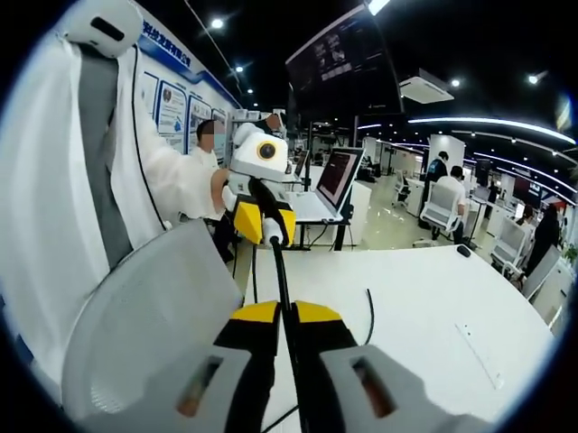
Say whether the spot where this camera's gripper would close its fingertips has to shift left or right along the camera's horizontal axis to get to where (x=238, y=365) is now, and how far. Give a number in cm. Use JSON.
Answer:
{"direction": "left", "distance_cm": 2.2}

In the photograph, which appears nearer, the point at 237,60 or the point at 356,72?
the point at 356,72

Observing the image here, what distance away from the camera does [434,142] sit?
14.188 ft

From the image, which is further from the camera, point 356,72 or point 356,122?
point 356,122

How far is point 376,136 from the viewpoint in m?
4.88

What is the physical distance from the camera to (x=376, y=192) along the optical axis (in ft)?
16.39

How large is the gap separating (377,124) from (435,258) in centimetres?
528.7

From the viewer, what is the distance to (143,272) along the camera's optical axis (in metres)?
0.21

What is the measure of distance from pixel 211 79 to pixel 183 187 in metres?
2.89

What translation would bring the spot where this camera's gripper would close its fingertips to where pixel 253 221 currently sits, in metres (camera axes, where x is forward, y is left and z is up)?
(0.056, 0.040, 0.057)

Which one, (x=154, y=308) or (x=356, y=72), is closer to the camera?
(x=154, y=308)

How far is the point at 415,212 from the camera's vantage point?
3.43 m

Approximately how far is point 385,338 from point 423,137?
635.2 cm

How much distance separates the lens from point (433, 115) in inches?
126.17

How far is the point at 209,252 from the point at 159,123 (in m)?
1.80

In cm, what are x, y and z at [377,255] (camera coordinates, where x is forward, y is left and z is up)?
(68.1, -34.6, -15.5)

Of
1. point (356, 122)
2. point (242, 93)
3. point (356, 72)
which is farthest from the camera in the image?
point (242, 93)

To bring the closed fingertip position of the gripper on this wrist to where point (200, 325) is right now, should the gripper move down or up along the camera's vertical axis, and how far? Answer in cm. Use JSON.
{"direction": "down", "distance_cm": 14.3}

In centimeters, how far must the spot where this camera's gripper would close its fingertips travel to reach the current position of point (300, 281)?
42.4

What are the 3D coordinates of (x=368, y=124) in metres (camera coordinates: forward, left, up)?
(4.747, -2.277, 2.704)

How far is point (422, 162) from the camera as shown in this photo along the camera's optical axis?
4.61m

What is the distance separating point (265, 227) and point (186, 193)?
0.23m

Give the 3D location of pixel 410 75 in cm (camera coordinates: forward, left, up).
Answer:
(180.7, -180.9, 212.3)

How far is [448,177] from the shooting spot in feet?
6.04

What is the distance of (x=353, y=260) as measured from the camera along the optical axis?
0.65 metres

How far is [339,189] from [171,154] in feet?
1.75

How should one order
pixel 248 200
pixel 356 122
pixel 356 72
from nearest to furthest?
pixel 248 200
pixel 356 72
pixel 356 122
